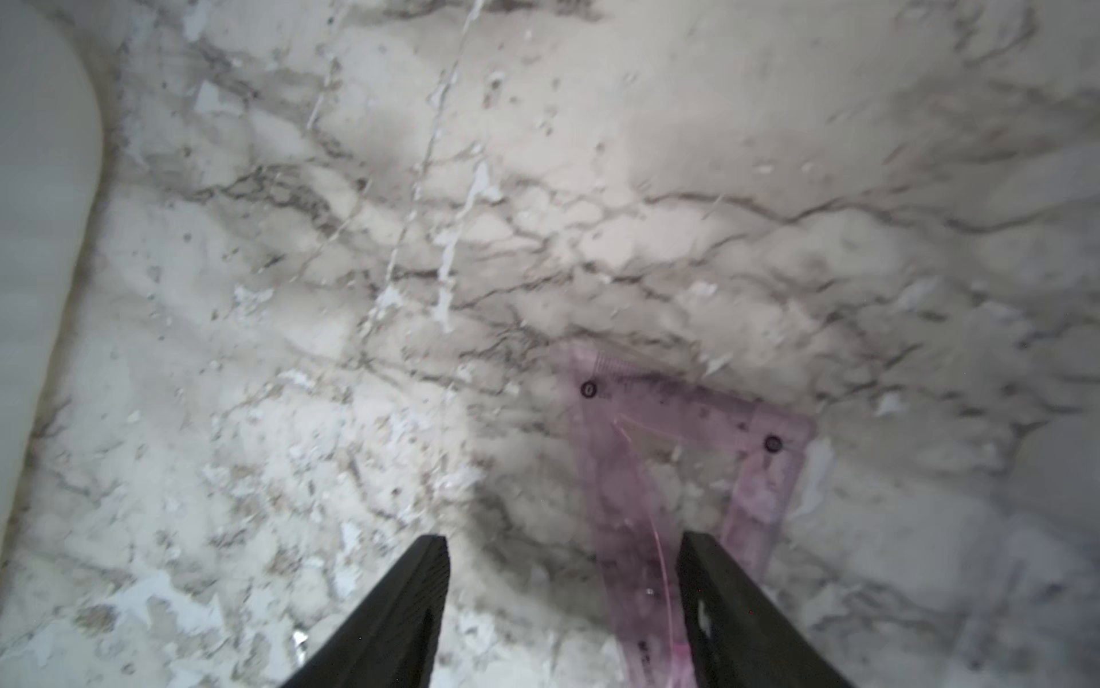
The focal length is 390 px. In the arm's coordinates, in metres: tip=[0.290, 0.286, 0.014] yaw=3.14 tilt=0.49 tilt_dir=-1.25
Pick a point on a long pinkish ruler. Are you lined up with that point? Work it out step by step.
Long pinkish ruler: pixel (620, 395)
Where the gripper would land: (561, 541)
Gap right in the picture ≈ 0.016 m
Gap up in the picture ≈ 0.038 m
Picture right, in the arm's axes = (cos(yaw), sin(yaw)) = (cos(3.14), sin(3.14)) = (-1.000, 0.002)
Picture up, in the arm's axes = (-sin(yaw), cos(yaw)) = (-0.002, -1.000)
Move = gap right · picture right + gap up · picture up = 0.016 · (-1.000, 0.002) + 0.038 · (-0.002, -1.000) = (-0.016, -0.038) m
Goal = tip + move = (0.290, 0.286) + (-0.016, -0.038) = (0.274, 0.248) m
Length of the move = √((-0.016)² + (-0.038)²) = 0.041 m
Lined up (within 0.02 m)? 0.041 ≥ 0.02, so no
